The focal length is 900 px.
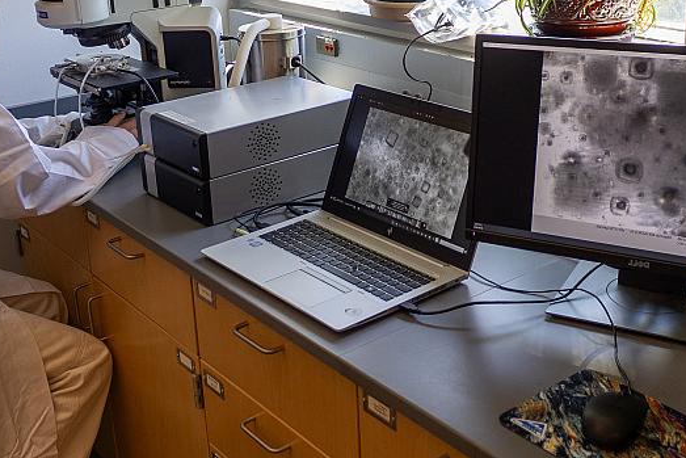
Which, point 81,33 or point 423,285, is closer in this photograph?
point 423,285

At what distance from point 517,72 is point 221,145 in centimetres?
65

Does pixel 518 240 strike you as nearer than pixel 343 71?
Yes

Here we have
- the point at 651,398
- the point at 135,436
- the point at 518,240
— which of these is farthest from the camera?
the point at 135,436

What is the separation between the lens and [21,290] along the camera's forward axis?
86.1 inches

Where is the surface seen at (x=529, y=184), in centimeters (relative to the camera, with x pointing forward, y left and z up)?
(145, -30, 7)

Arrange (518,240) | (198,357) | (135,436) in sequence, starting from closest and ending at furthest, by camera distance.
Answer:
1. (518,240)
2. (198,357)
3. (135,436)

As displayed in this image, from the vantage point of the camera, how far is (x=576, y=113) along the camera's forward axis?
1389 mm

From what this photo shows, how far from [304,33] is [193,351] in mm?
998

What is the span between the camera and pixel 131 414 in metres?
2.18

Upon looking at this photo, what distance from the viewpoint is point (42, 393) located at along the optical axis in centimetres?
196

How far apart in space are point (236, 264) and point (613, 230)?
65cm

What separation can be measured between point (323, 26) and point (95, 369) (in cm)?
109

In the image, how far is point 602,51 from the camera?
53.0 inches

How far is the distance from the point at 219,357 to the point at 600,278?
2.37 ft

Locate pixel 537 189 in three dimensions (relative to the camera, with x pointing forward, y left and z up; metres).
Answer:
(1.44, -0.31, 0.06)

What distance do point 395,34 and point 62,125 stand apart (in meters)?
0.85

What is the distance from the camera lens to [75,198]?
6.30 ft

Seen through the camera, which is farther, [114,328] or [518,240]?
[114,328]

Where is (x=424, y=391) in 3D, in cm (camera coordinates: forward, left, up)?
(126, -11, -22)

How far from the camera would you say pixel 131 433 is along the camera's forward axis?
7.26 feet

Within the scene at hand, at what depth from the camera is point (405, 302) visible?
1479 millimetres

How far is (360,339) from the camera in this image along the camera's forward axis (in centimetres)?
140
